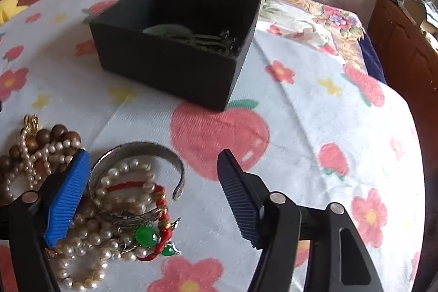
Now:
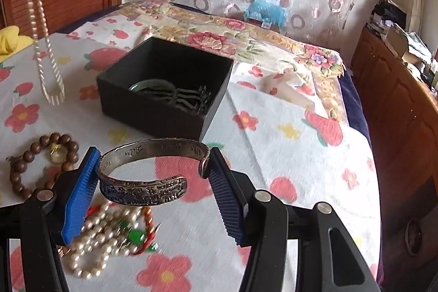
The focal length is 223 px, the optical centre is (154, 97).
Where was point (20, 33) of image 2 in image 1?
[19, 4]
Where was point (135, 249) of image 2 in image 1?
[145, 253]
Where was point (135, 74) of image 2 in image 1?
[141, 18]
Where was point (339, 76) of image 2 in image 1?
[359, 40]
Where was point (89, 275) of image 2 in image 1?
[83, 287]
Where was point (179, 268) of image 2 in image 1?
[206, 277]
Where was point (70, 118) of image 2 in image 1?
[62, 78]
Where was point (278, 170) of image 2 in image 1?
[325, 134]
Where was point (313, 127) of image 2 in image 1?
[353, 83]
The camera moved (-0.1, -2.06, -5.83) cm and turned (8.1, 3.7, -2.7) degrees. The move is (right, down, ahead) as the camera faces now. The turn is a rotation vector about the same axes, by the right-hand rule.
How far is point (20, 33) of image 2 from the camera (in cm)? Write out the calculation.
In image 1: (19, 4)
Lens distortion: too large to triangulate
Depth ≈ 84.2 cm
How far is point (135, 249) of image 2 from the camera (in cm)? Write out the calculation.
In image 1: (145, 253)
Lens distortion: too large to triangulate
Depth ≈ 14.6 cm
